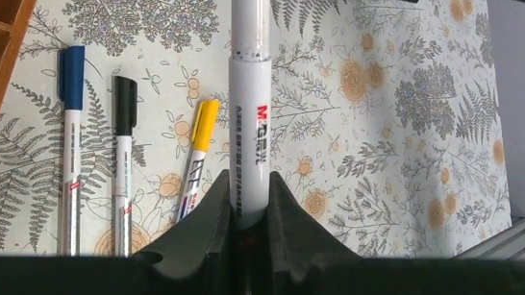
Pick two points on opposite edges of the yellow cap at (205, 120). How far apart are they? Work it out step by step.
Actual size ≈ 3.9 cm
Endpoints: (198, 149), (210, 100)
Size in the image = sqrt((210 - 198)^2 + (149 - 100)^2) = 50 px
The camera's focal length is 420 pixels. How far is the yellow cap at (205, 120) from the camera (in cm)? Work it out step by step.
Depth = focal length * actual size / size in the image = 420 * 3.9 / 50 = 32.8 cm
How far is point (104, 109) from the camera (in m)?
0.280
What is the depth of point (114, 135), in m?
0.282
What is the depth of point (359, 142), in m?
0.443
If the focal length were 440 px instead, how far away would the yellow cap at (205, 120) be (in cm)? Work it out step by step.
Depth = focal length * actual size / size in the image = 440 * 3.9 / 50 = 34.3 cm
